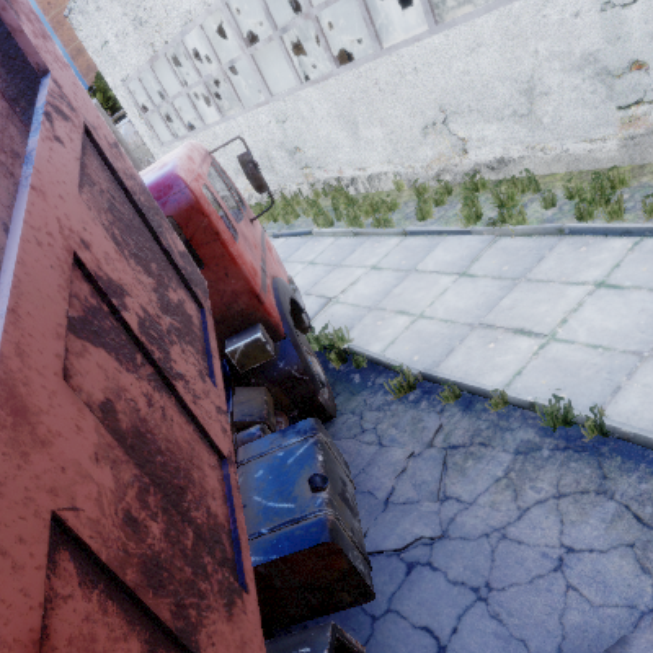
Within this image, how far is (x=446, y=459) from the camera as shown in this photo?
5.67m

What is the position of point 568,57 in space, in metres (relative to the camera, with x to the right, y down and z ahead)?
(3.36, -3.77, 8.47)

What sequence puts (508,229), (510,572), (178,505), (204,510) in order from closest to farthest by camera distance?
1. (178,505)
2. (204,510)
3. (510,572)
4. (508,229)

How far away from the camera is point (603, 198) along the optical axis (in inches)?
308

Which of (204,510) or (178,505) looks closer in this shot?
(178,505)

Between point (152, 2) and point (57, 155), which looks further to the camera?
point (152, 2)

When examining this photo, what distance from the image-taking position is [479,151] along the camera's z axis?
10.5 metres

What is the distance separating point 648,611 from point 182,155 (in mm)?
5449

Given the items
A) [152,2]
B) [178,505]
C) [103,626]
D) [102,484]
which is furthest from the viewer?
[152,2]

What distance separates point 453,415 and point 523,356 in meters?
1.10

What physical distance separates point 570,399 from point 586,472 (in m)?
0.95

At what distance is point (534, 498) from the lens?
4901 millimetres

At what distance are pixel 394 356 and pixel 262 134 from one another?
9719 millimetres

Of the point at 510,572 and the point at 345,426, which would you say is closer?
the point at 510,572

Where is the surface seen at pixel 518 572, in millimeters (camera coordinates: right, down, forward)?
(1552, 2040, 4404)

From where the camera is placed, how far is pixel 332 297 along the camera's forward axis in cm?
970

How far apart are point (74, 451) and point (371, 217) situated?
433 inches

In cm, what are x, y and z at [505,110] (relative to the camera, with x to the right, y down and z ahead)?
(287, -353, 964)

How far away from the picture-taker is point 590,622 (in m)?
3.92

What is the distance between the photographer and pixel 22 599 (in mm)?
1089

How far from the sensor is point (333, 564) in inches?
145

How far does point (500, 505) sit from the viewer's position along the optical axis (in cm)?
498

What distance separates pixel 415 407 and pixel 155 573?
518 centimetres
